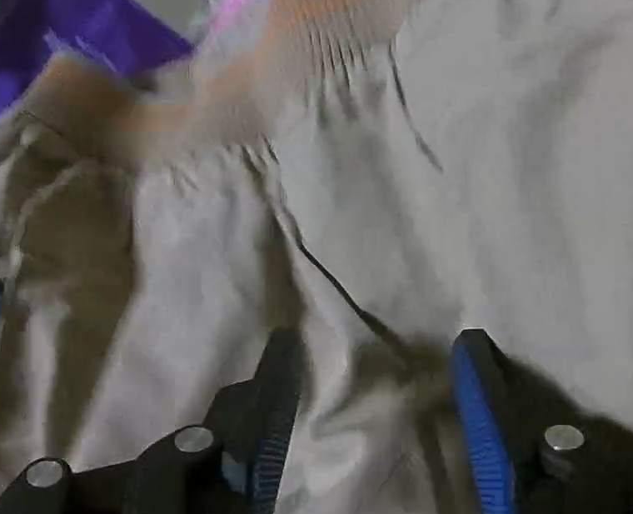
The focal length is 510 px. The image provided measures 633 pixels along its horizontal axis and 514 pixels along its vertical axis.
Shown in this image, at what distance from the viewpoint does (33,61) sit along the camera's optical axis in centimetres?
58.2

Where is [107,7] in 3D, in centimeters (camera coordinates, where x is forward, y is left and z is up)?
(59.7, 29.3, 32.9)

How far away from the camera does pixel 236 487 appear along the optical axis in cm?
7.8

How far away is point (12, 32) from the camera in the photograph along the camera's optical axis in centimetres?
55.7

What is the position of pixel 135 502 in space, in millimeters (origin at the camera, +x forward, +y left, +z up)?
(67, 28, -37)

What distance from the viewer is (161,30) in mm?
636

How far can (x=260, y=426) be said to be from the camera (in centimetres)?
8.8

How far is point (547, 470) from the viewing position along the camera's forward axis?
0.073 m

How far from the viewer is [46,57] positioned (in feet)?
1.928

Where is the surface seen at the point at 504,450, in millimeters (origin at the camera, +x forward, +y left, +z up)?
(77, -30, -33)

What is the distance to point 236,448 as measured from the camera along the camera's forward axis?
82mm

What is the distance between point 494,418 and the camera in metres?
0.085
